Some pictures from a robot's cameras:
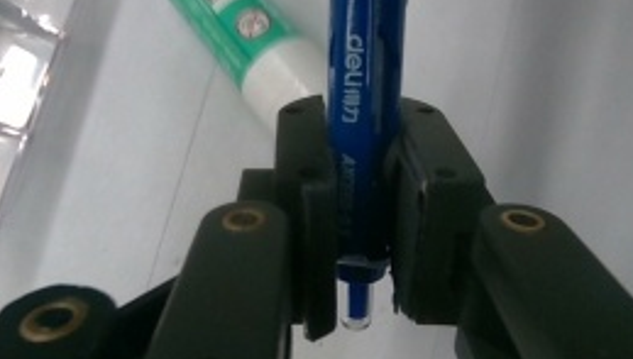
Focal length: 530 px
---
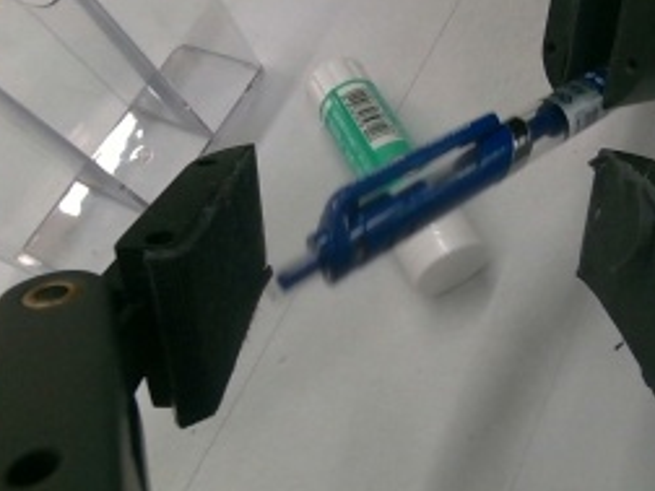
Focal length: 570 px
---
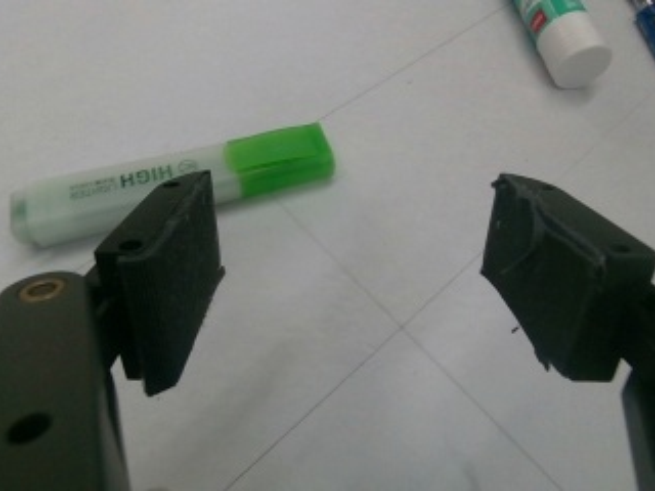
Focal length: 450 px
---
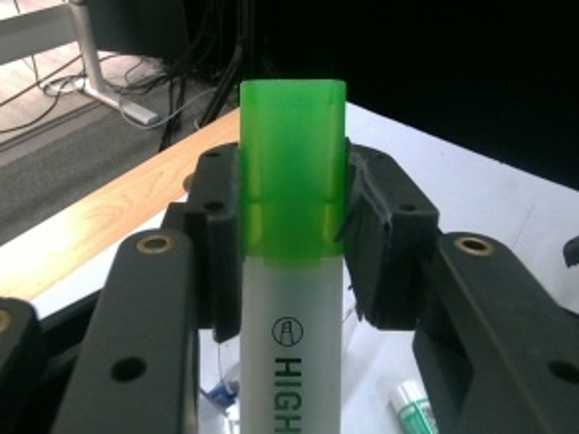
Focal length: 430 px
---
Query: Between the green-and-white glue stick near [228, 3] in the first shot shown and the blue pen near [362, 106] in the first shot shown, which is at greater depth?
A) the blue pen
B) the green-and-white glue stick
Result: B)
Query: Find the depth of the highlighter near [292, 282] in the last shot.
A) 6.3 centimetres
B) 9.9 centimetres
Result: B)
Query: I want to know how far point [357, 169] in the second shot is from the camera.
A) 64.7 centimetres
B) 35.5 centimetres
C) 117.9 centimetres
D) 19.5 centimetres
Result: D)
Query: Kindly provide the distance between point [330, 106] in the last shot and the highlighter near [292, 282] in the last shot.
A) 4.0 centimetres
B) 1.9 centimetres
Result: A)
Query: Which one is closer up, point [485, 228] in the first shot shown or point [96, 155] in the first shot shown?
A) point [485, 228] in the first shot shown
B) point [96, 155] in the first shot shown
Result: A)
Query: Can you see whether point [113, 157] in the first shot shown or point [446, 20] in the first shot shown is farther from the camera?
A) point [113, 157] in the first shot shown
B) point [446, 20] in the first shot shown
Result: A)
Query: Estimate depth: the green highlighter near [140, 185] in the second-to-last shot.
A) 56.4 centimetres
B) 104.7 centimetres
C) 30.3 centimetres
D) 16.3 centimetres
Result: D)
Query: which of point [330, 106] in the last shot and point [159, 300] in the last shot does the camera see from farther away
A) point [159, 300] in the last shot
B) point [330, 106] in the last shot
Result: B)
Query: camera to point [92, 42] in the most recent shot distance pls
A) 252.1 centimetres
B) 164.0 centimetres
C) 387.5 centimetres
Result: B)
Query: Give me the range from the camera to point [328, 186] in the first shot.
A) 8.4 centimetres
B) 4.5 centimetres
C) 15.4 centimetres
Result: A)
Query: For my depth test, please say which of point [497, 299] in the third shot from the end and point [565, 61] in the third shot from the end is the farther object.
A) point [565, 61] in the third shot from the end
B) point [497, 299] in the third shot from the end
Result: B)
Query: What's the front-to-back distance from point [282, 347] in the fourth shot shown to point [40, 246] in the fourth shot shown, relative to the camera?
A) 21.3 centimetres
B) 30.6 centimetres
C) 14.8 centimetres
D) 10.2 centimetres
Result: B)
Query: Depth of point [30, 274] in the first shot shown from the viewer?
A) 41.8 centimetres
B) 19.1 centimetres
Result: B)
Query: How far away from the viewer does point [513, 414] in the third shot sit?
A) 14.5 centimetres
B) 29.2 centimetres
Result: A)
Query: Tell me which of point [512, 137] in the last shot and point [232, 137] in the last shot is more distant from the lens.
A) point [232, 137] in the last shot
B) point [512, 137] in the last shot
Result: B)
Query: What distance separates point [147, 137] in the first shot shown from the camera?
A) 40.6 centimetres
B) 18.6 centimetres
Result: B)
